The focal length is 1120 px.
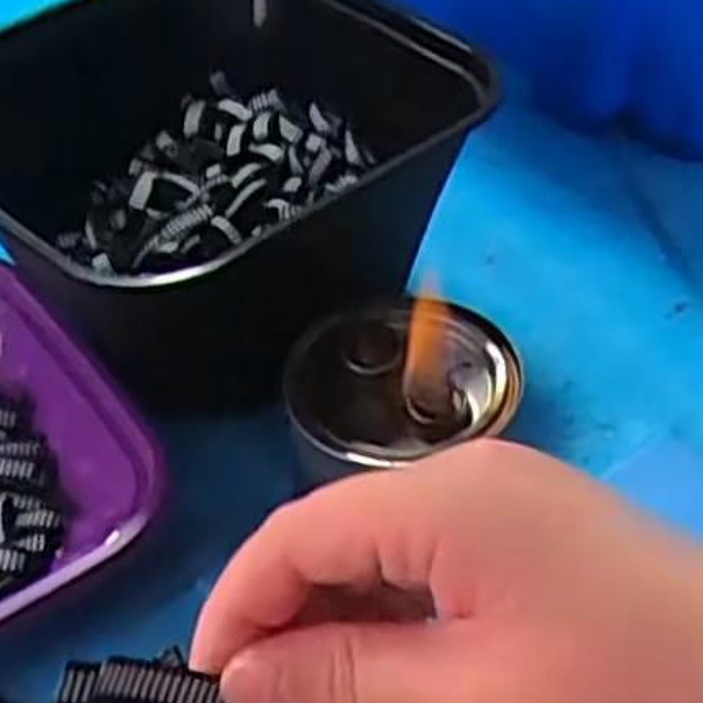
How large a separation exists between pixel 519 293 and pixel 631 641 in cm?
28.7

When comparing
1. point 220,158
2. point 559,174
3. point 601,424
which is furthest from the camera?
point 559,174

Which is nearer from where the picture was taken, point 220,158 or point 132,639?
point 132,639

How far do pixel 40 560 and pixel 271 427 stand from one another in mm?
93

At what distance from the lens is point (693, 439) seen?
1.374ft

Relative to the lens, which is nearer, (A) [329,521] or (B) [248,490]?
(A) [329,521]

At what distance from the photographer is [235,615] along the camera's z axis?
0.239 meters

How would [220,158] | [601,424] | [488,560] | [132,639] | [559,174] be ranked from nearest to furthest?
[488,560] → [132,639] → [601,424] → [220,158] → [559,174]

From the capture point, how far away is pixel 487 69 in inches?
16.70

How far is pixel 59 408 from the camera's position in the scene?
43.1 cm

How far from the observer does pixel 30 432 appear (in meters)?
0.430

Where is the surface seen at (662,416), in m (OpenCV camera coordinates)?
(0.121, 0.025, 0.429)

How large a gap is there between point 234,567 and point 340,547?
0.083ft

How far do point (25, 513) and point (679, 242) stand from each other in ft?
0.990

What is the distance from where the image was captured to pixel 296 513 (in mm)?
238

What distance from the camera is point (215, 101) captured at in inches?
20.15

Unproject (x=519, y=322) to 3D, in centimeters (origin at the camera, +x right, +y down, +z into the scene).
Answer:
(7.2, -1.2, 47.6)

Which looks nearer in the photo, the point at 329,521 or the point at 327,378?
the point at 329,521

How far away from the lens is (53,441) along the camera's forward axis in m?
0.435

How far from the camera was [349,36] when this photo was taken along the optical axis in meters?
0.480

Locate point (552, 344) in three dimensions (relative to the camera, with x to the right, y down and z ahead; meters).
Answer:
(0.084, -0.003, 0.467)

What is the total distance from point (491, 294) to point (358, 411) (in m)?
0.125

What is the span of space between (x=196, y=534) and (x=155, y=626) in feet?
0.116
